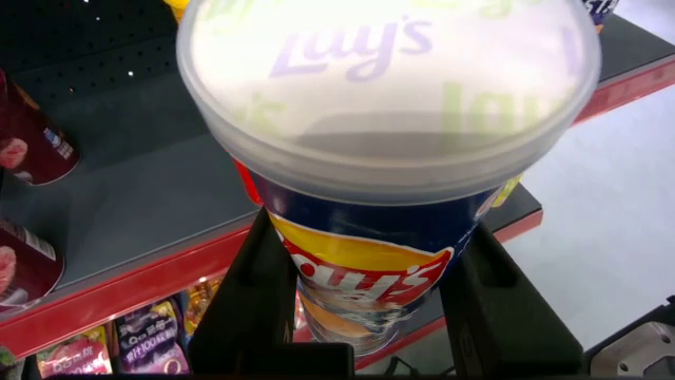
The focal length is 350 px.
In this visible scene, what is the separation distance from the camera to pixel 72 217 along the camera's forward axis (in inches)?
13.84

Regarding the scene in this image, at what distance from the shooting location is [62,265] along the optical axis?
0.316 meters

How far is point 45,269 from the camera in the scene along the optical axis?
0.296m

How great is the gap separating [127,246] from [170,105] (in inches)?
8.35

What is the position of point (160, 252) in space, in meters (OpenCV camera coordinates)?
(-0.161, 0.052, 0.319)

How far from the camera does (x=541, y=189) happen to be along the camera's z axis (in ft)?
4.649

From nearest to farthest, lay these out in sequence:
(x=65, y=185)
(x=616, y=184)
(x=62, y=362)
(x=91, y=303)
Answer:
(x=91, y=303) < (x=65, y=185) < (x=62, y=362) < (x=616, y=184)

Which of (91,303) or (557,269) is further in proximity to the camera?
(557,269)

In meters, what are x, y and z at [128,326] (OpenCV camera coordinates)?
(-0.412, 0.261, 0.689)

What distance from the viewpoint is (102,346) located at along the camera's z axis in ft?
2.119

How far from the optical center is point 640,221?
4.297ft

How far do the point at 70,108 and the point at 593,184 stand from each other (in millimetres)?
1717

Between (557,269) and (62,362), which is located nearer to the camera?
(62,362)

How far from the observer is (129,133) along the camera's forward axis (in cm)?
42.4

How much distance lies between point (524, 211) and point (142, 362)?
2.900ft

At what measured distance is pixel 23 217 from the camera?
35.7 centimetres

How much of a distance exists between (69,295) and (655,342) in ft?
1.803
